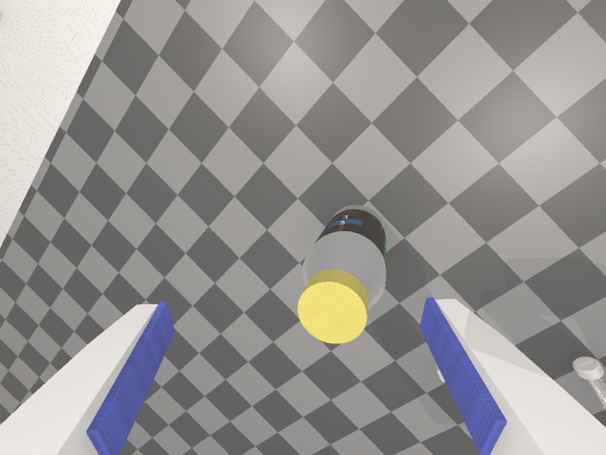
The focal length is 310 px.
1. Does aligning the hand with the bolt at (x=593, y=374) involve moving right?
Yep.
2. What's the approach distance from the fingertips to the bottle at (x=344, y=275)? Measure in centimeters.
About 3.7 centimeters along the axis.
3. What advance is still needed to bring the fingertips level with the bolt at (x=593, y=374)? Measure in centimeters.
Around 6.3 centimeters to go.
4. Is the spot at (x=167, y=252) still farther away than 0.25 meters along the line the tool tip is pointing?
Nope.
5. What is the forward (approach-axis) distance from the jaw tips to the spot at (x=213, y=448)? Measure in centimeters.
The spot at (x=213, y=448): 12.5 centimeters.
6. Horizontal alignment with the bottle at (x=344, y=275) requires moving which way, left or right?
The answer is right.
